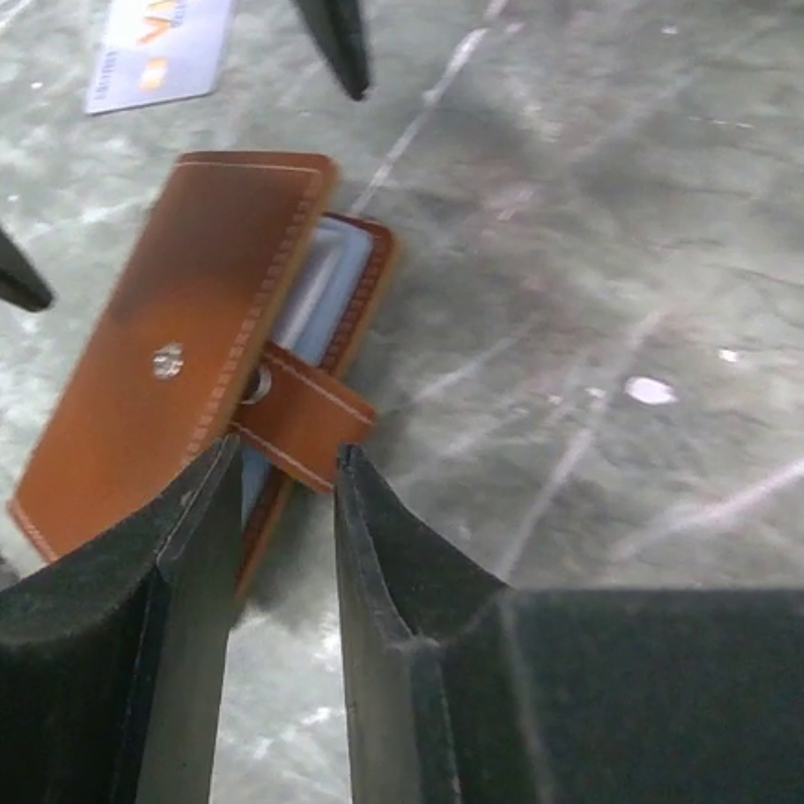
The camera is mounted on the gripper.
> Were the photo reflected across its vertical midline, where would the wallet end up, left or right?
right
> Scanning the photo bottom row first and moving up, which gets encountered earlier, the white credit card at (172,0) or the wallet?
the wallet
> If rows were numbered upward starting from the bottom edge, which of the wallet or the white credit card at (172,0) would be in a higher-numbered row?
the white credit card
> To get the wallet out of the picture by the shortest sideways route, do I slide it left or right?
left
